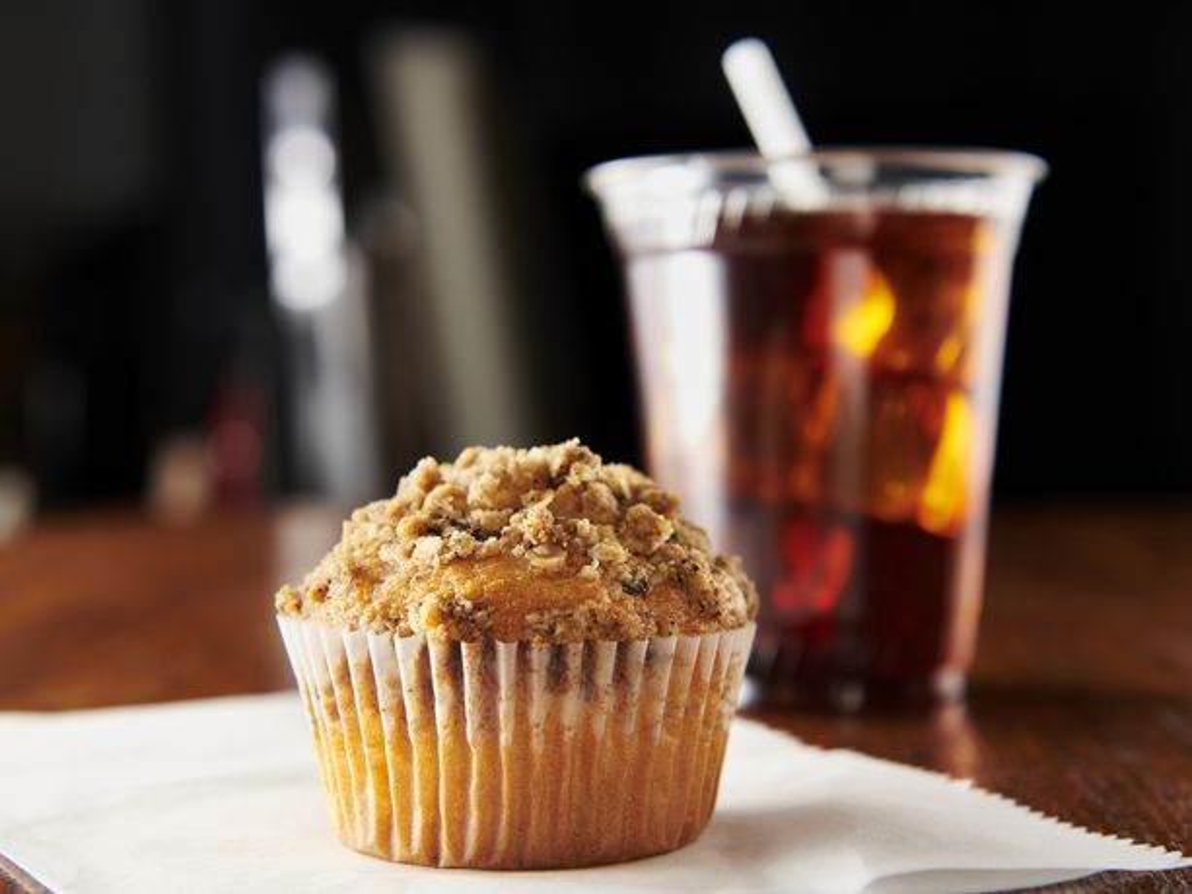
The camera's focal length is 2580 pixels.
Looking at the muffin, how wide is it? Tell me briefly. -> Around 7.4 centimeters across.
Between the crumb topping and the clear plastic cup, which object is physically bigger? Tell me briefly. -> The clear plastic cup wins.
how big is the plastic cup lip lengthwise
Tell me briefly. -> Probably 9.6 centimeters.
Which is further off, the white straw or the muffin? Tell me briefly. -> the white straw
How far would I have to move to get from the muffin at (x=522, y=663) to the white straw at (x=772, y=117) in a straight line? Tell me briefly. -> They're about 18.2 centimeters apart.
